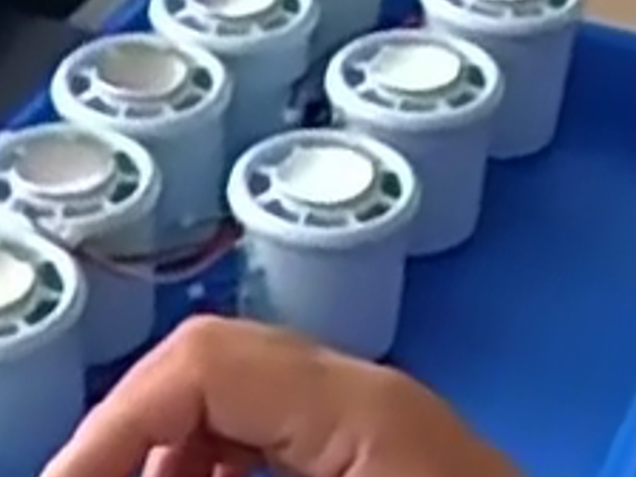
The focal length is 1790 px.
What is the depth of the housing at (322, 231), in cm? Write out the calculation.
Opposite edges: (338, 130), (339, 351)
Actual span ~ 6.7 cm
Span in pixels = sqrt((339 - 338)**2 + (351 - 130)**2) = 221 px
Distance = focal length * actual span / span in pixels = 1790 * 6.7 / 221 = 54.3 cm
